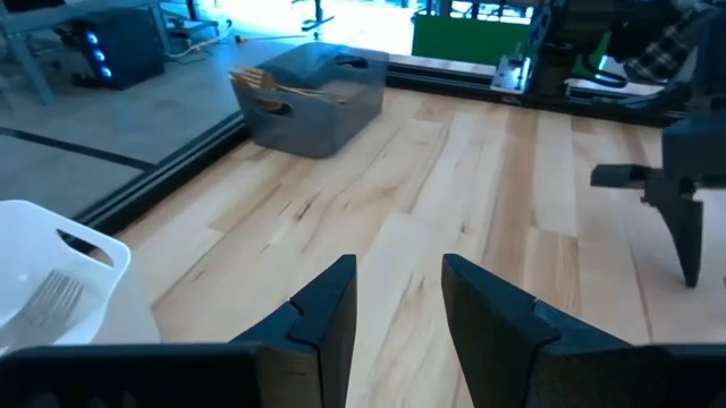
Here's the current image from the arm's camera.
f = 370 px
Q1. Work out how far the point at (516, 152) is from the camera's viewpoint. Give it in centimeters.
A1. 46.1 cm

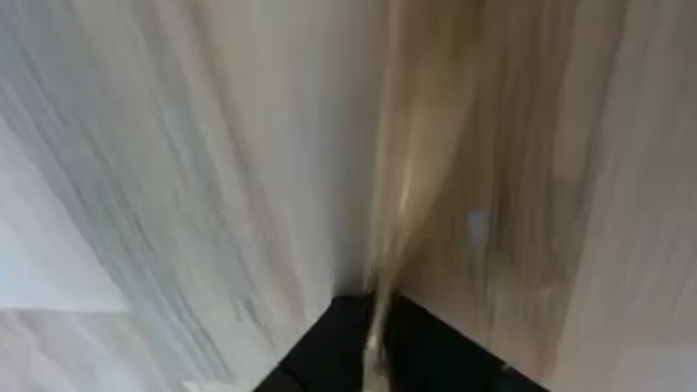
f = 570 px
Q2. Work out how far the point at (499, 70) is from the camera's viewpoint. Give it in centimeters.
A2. 7.1 cm

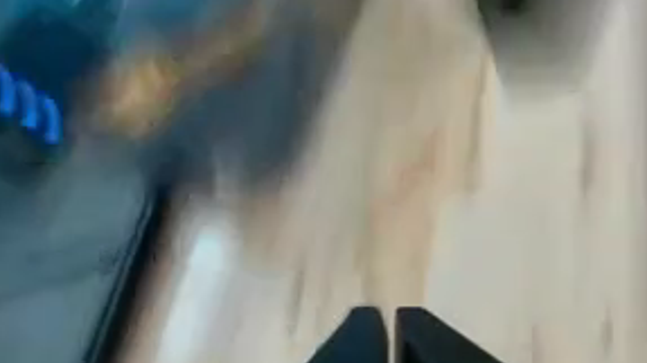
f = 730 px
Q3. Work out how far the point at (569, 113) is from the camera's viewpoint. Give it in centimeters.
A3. 30.4 cm

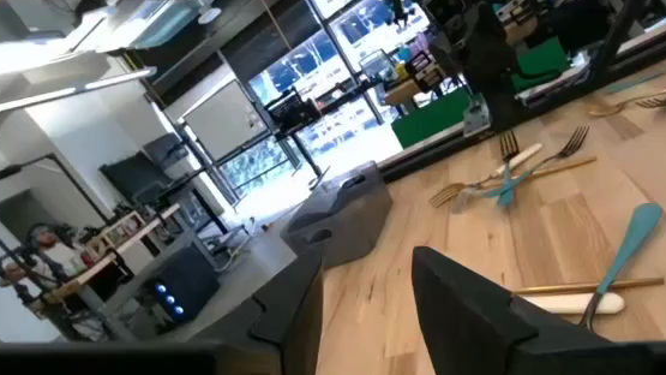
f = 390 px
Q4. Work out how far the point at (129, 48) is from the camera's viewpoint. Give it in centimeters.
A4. 461.1 cm

